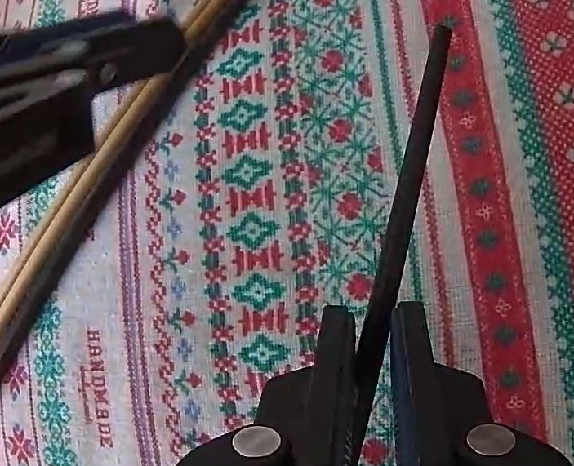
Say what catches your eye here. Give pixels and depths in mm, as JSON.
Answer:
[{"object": "black chopstick", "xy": [76, 230], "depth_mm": 209}]

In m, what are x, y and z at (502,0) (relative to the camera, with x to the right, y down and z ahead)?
(0.059, -0.064, 0.147)

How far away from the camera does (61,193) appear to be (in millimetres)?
212

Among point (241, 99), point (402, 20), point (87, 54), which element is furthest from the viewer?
point (241, 99)

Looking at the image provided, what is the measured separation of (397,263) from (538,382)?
0.166ft

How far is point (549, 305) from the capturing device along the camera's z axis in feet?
0.44

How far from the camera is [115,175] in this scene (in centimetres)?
20.3

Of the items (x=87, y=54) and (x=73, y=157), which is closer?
(x=73, y=157)

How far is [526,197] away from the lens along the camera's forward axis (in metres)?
0.14

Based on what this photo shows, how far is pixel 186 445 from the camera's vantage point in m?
0.18

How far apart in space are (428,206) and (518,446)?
8.4 cm

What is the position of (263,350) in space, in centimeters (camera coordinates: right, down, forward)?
(-0.7, 3.4, 17.1)

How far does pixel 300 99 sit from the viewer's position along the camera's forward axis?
0.571 ft

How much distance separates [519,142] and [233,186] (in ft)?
0.28

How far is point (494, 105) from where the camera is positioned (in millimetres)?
146

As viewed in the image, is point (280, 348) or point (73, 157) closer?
point (73, 157)

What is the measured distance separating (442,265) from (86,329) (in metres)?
0.13

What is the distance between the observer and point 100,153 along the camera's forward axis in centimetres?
20.4
